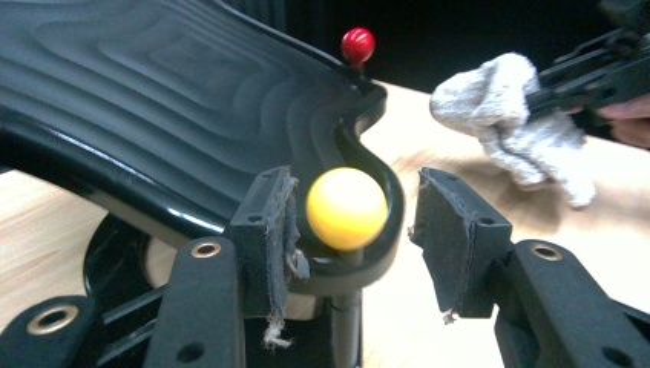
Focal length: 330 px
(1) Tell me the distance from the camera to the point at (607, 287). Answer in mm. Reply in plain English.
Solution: I'd say 266 millimetres.
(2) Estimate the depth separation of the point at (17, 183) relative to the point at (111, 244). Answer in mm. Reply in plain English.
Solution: Approximately 99 millimetres.
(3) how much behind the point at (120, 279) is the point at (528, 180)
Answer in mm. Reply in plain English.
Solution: The point at (528, 180) is 51 millimetres farther back.
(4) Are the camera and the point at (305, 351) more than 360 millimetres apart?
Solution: no
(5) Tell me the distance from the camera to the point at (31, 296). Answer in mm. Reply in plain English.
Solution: It's roughly 259 millimetres from the lens.
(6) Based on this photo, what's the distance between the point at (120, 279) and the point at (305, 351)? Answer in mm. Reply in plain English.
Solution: Approximately 160 millimetres.
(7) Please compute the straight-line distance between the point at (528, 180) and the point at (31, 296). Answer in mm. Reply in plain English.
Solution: Straight line: 436 millimetres.
